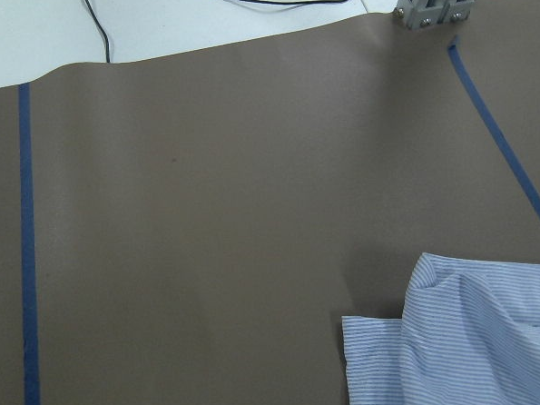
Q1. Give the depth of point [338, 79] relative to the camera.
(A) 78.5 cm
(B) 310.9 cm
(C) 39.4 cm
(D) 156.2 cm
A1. (C) 39.4 cm

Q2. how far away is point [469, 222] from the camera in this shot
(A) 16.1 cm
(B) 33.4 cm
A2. (B) 33.4 cm

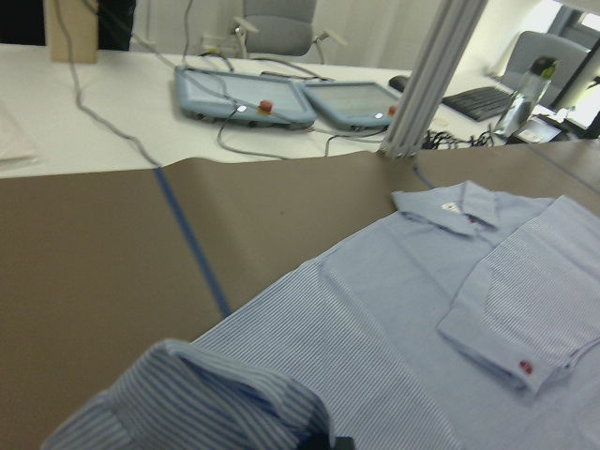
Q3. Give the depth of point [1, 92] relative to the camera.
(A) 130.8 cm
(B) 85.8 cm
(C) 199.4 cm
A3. (B) 85.8 cm

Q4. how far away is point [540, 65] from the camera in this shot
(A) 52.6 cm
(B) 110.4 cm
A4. (B) 110.4 cm

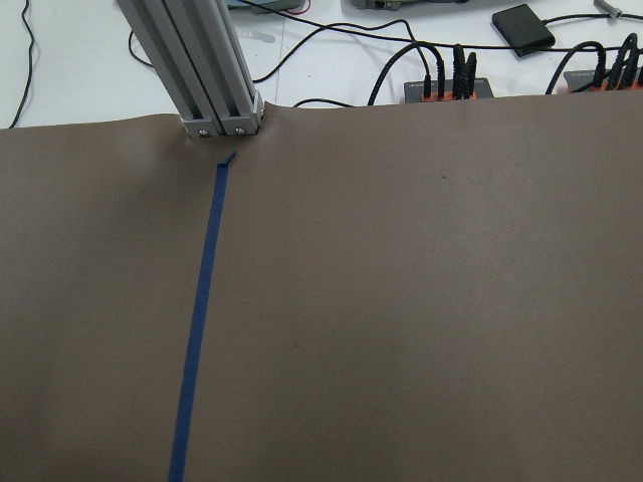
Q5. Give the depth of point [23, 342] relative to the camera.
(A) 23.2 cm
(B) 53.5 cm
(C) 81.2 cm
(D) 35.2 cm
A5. (D) 35.2 cm

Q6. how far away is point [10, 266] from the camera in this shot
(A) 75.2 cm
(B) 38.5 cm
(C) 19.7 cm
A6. (B) 38.5 cm

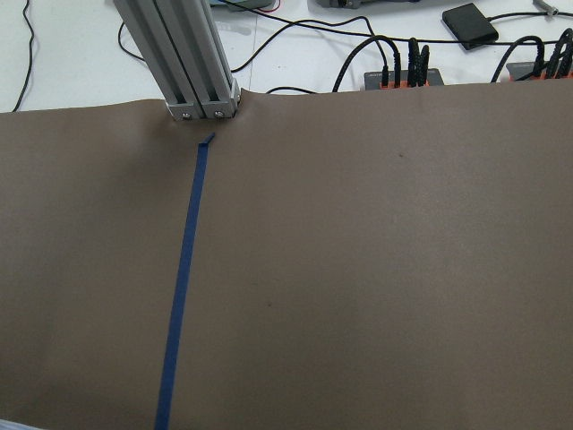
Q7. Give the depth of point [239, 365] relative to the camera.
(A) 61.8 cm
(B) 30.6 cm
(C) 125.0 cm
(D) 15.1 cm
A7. (B) 30.6 cm

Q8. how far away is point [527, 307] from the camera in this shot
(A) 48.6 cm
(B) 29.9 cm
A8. (B) 29.9 cm

